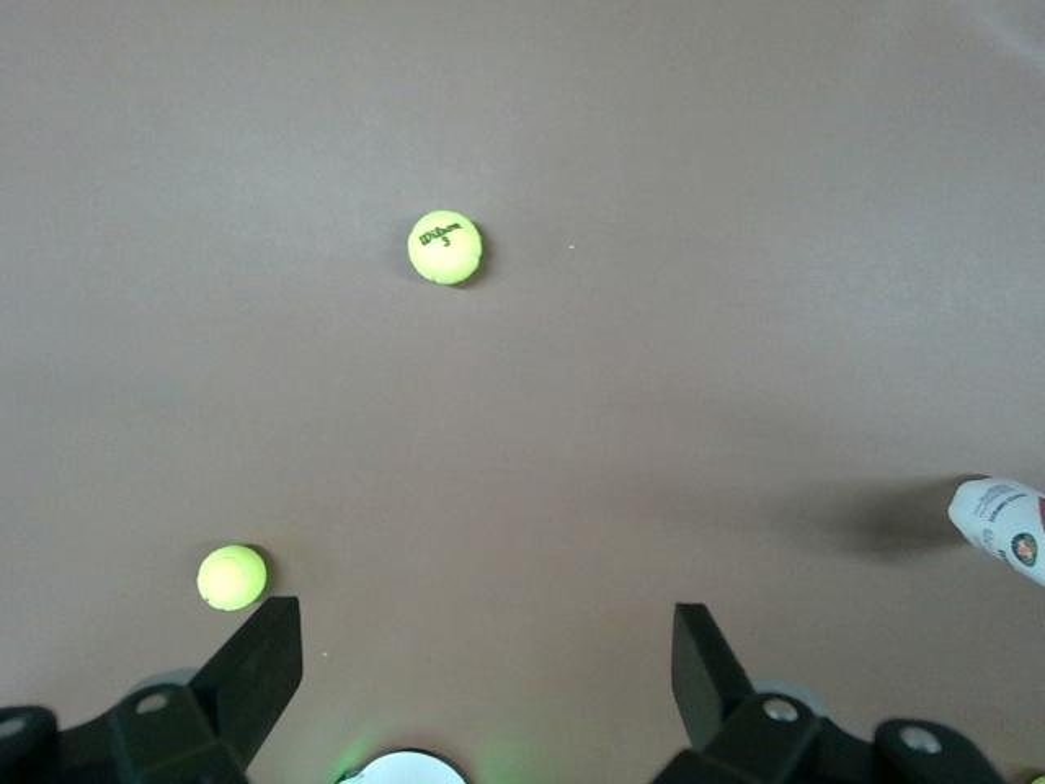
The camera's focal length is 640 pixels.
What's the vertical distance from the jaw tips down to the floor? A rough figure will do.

50 centimeters.

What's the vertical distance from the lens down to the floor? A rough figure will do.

65 centimeters.

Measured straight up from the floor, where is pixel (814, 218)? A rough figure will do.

0 centimeters.

